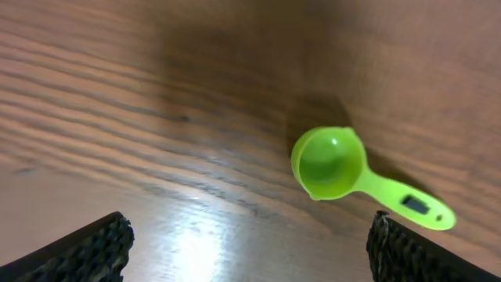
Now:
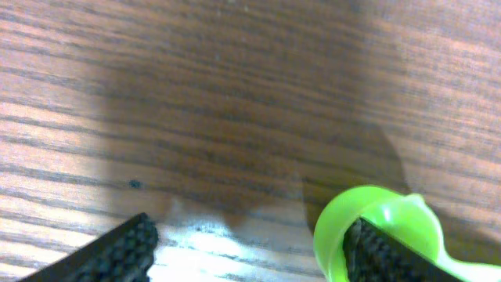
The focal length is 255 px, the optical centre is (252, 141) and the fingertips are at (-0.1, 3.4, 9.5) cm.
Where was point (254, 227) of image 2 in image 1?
[256, 151]
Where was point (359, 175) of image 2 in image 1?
[322, 123]
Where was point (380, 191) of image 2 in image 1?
[328, 128]
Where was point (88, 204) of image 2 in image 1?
[156, 128]
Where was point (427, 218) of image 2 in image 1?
[354, 144]
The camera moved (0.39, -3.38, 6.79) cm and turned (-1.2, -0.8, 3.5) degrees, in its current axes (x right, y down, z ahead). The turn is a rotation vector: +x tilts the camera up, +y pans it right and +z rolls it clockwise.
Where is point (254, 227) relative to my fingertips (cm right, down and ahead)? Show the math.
Same point in image 1: (256, 151)
Lens distortion: small
Corrected for the turn = (256, 151) rotated by (1.2, 0.8, -3.5) degrees = (260, 145)
Shift in y = 145 - 227 = -82 px
Pixels from centre = 145 - 141 = 4 px
Depth = (focal length * move down - pixels from centre * move ahead) / shift = (255 * (-3.38) - 4 * 6.79) / (-82) = (-861.9 - 27.16) / (-82) = -889.06 / (-82) = 10.8 cm
Right of the camera = (x - centre x) * depth / focal length = (254 - 252) * 10.8 / 255 = 0.1 cm
Down from the camera = (y - centre y) * depth / focal length = (227 - 141) * 10.8 / 255 = 3.6 cm
Offset = (right, down, depth) - fingertips = (0.1, 3.6, 10.8) - (-0.1, 3.4, 9.5) = (0.2, 0.2, 1.3) cm
Between the fingers? maybe
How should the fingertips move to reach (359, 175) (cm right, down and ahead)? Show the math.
Same point in image 1: (322, 123)
Lens distortion: small
Corrected for the turn = (322, 123) rotated by (1.2, 0.8, -3.5) degrees = (325, 113)
Shift in y = 113 - 175 = -62 px
Pixels from centre = 113 - 141 = -28 px
Depth = (focal length * move down - pixels from centre * move ahead) / shift = (255 * (-3.38) - (-28) * 6.79) / (-62) = (-861.9 - (-190.12)) / (-62) = -671.78 / (-62) = 10.8 cm
Right of the camera = (x - centre x) * depth / focal length = (359 - 252) * 10.8 / 255 = 4.5 cm
Down from the camera = (y - centre y) * depth / focal length = (175 - 141) * 10.8 / 255 = 1.4 cm
Offset = (right, down, depth) - fingertips = (4.5, 1.4, 10.8) - (-0.1, 3.4, 9.5) = (4.6, -2.0, 1.3) cm
Between the fingers? no
